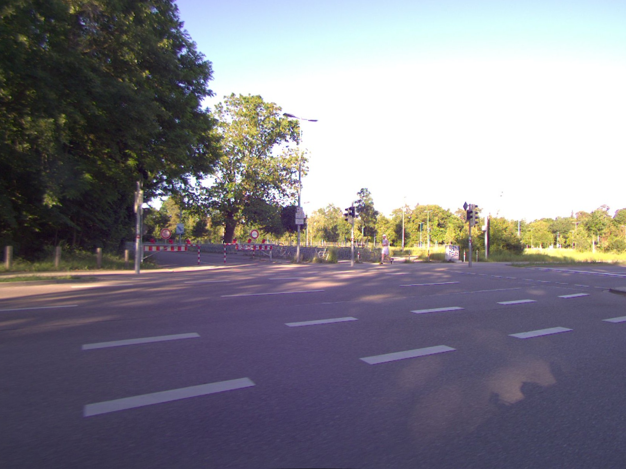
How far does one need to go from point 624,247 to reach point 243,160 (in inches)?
2154

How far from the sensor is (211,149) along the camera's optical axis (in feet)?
84.8

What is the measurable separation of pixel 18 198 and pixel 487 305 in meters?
20.4

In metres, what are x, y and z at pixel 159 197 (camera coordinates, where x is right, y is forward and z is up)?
(-13.62, 34.36, 3.16)

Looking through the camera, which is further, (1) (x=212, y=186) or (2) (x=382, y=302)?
(1) (x=212, y=186)

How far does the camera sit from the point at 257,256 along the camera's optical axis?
91.9ft

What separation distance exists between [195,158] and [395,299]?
20668mm

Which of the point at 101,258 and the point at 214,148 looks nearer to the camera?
the point at 101,258

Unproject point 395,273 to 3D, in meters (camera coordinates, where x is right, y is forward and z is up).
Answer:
(3.39, 15.80, -1.55)

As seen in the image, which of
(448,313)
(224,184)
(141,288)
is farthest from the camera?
(224,184)

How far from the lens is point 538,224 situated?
75636 millimetres

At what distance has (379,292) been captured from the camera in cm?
1024

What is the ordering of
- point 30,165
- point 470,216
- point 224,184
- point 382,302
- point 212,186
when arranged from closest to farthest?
point 382,302 → point 30,165 → point 470,216 → point 224,184 → point 212,186

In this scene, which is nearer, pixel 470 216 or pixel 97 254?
pixel 97 254

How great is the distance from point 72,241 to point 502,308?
20.5 m

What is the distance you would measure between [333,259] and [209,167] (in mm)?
10256

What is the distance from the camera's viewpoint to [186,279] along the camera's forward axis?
12.0 metres

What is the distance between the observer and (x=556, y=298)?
33.4ft

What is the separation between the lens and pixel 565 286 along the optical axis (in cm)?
1256

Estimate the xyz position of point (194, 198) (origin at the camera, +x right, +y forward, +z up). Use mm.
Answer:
(-20036, 65166, 5858)

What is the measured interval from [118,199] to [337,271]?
1342 centimetres

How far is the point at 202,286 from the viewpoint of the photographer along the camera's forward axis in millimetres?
10493

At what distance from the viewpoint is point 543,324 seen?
696 cm
